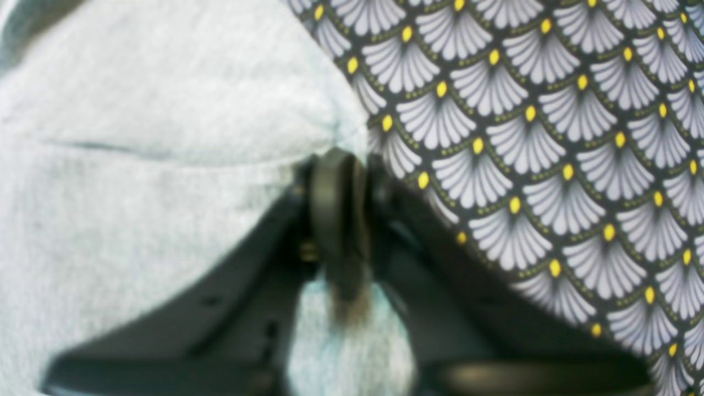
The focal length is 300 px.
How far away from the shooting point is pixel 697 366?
11.8cm

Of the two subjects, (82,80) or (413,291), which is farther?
(82,80)

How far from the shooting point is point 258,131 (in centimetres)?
11.2

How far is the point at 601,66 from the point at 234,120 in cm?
15.6

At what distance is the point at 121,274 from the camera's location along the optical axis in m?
0.11

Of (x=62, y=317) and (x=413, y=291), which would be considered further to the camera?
(x=62, y=317)

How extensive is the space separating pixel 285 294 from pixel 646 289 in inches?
5.66

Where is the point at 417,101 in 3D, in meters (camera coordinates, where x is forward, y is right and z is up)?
(0.126, 0.027, 0.041)

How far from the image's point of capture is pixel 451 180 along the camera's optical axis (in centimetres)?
12.3

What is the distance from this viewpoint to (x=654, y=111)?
0.13 metres

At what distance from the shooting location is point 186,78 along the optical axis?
11.5 centimetres

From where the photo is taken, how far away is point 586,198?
0.12 meters

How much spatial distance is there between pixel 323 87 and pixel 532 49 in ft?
0.30

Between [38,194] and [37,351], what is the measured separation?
0.06m

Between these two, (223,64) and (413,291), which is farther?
(223,64)

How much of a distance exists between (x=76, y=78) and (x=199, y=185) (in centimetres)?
6.5

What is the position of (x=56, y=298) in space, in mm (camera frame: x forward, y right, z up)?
(106, -106, -36)

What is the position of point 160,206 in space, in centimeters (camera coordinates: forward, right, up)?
(11.1, -7.1, -0.3)

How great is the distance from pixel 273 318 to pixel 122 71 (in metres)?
0.11

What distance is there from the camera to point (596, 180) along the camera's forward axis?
0.409 feet

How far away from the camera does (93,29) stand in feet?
0.38
